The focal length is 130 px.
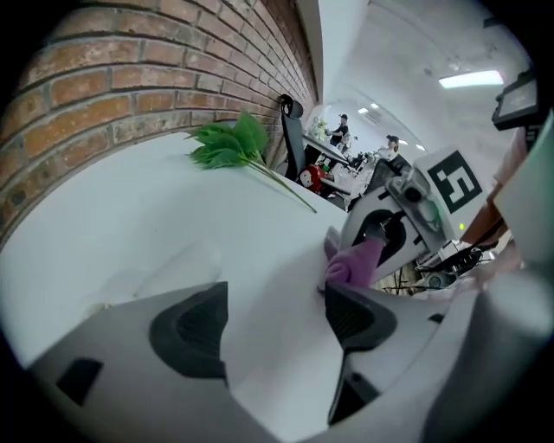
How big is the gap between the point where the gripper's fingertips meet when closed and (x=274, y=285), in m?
0.032

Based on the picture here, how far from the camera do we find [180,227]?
13.1 centimetres

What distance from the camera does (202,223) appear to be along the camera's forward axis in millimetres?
147

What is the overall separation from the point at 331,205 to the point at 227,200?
239 millimetres

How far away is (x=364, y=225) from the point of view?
5.49 inches

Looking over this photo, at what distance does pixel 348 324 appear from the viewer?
0.179 feet

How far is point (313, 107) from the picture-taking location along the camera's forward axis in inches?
81.19

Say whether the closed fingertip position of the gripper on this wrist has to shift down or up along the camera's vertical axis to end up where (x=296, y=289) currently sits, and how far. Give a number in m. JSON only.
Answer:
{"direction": "down", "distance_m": 0.027}

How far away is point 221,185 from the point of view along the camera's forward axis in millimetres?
203

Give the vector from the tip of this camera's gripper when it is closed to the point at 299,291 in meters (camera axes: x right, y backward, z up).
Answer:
(0.016, -0.029, -0.029)

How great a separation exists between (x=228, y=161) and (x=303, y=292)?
253 millimetres

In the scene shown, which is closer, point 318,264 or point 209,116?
point 318,264

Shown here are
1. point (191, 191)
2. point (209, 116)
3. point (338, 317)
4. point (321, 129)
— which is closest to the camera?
point (338, 317)

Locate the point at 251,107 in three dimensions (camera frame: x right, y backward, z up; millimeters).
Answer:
(-141, -547, 592)

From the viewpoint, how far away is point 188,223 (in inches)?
5.48

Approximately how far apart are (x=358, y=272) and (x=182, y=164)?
0.315 m

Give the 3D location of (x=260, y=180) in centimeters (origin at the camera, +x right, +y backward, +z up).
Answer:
(-3.7, -25.5, 8.1)

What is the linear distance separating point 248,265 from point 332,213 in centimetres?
22.3

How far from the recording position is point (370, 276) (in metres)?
0.105

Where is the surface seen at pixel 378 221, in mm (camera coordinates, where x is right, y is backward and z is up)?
(133, -148, -1)

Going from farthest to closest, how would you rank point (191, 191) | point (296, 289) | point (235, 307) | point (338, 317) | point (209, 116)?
point (209, 116)
point (191, 191)
point (296, 289)
point (235, 307)
point (338, 317)

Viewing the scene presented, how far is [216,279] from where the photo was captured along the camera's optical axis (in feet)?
0.372

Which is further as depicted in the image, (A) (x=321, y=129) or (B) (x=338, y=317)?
(A) (x=321, y=129)

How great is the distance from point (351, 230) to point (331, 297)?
95 millimetres

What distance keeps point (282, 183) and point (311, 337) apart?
25.1 centimetres

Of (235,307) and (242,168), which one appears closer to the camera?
(235,307)

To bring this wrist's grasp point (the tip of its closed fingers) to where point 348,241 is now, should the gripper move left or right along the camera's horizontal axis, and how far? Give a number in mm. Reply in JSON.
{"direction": "right", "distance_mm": 75}
